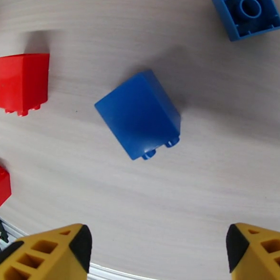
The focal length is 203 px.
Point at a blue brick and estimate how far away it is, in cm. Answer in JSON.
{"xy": [140, 113], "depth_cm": 10.1}
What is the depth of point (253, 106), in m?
0.123
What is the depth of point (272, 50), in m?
0.106
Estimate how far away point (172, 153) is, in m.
0.142
